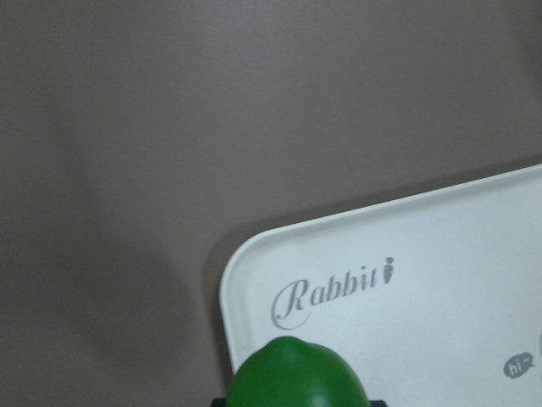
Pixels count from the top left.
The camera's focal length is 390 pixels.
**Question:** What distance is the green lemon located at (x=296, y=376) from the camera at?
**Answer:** about 13 cm

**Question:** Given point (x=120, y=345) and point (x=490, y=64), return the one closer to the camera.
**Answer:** point (x=120, y=345)

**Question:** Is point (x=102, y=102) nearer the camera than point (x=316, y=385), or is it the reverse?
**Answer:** point (x=316, y=385)

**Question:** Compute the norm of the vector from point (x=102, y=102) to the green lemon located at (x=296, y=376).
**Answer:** about 18 cm

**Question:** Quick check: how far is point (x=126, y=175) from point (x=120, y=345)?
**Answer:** about 9 cm

